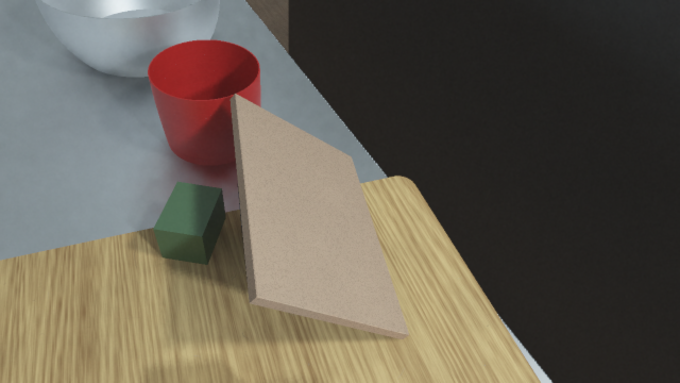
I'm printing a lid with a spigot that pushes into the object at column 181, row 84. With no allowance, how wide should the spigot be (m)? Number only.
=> 0.089
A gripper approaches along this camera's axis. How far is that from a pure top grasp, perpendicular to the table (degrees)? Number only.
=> 43
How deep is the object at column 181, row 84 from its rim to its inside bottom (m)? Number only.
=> 0.067
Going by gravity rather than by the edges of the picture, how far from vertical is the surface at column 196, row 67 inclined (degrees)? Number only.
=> 2
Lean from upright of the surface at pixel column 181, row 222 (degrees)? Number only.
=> 90
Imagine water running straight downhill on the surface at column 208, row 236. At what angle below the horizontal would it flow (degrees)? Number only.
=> 89
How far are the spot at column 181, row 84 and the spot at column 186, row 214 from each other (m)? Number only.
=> 0.163
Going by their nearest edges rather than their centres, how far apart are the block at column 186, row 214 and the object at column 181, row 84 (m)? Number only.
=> 0.052
